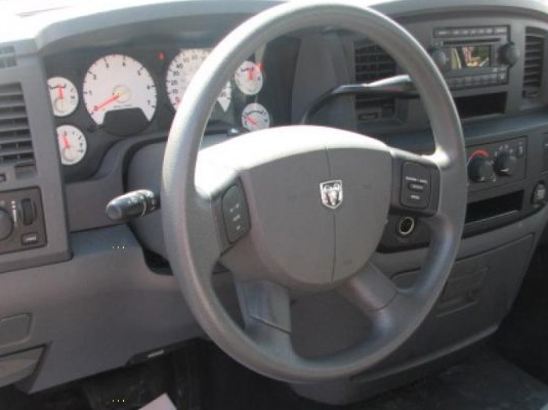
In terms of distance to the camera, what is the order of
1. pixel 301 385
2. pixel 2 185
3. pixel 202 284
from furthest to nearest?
pixel 301 385 > pixel 2 185 > pixel 202 284

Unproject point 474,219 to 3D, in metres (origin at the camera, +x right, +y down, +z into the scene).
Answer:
(0.51, 0.04, 2.05)

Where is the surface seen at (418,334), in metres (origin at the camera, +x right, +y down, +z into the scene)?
(0.39, 0.35, 2.19)

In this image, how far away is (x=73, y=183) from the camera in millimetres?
1593

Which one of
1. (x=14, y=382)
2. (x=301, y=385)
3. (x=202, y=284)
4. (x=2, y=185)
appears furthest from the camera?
(x=301, y=385)

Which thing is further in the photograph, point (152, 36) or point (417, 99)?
point (417, 99)

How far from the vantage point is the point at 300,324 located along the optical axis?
6.46ft

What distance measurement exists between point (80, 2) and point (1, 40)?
1.17ft

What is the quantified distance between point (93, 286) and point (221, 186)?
1.55 feet

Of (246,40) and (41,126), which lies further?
(41,126)

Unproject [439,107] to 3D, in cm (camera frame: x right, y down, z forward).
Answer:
(31, -18, 150)

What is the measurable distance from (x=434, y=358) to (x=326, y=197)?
3.69 ft

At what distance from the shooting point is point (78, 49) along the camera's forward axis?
1.56m

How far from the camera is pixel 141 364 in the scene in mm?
2057

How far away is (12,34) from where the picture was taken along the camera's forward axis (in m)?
1.46

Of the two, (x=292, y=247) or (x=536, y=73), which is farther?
(x=536, y=73)

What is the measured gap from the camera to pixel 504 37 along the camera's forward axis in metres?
2.06

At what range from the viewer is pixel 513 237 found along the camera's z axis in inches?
86.3

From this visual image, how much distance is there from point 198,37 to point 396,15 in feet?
1.54

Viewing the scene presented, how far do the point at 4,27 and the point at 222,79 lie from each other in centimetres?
53

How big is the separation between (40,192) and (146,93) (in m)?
0.31

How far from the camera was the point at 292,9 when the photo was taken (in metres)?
1.28

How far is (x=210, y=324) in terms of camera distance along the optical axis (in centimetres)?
124
